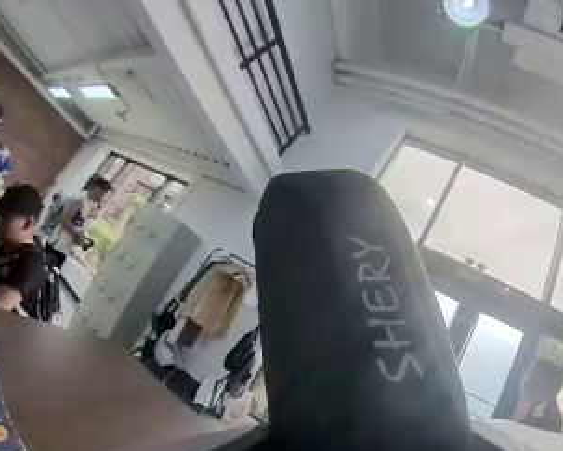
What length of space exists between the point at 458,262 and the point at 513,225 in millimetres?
1004

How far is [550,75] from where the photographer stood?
2.331 meters

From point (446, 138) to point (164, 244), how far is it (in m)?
3.915

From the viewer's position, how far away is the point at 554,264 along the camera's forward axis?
2317 mm

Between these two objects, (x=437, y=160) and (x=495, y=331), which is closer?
(x=495, y=331)

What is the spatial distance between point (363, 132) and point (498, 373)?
3.585 meters

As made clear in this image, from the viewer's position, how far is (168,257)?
342.0 cm

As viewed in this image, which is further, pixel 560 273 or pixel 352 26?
pixel 352 26

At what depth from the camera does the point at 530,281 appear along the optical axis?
2354 mm

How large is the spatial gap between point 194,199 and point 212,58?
86.13 inches

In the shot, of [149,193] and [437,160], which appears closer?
[437,160]

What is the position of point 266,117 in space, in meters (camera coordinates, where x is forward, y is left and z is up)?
(3.542, 0.214, 1.319)

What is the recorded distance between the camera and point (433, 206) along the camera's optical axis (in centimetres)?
326.1

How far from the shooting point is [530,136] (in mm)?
2682

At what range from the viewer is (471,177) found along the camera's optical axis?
3321mm

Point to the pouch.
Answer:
[352,366]

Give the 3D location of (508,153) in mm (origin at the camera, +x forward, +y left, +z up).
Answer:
(2992, -2910, 1136)

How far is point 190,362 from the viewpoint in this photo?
2.913 metres
